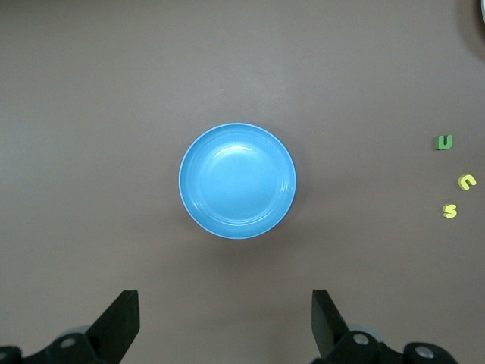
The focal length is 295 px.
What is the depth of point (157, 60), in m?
0.490
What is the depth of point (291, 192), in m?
0.498
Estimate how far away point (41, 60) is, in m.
0.491
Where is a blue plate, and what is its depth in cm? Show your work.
Pixel: (237, 180)
Opposite edges: (196, 139), (278, 222)
Size in pixels = sqrt((278 - 196)^2 + (222 - 139)^2) = 117 px
True size ≈ 19.7 cm
Depth = focal length * true size / size in pixels = 295 * 19.7 / 117 = 49.7 cm
